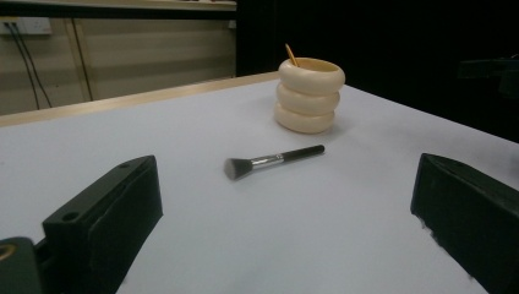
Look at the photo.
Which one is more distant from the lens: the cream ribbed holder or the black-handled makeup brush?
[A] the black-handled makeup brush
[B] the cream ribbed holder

B

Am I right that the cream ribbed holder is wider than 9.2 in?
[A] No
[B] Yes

A

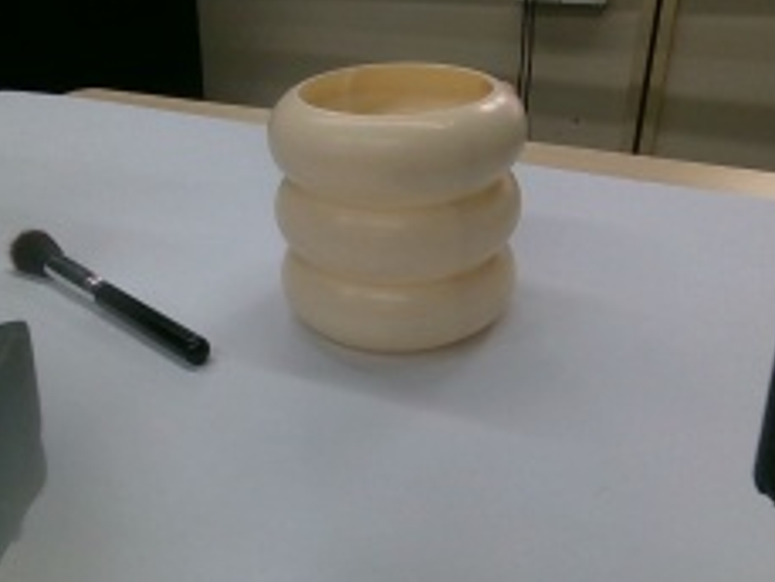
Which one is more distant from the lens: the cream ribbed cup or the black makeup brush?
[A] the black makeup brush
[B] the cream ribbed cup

A

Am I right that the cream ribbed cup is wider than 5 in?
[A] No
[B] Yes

A

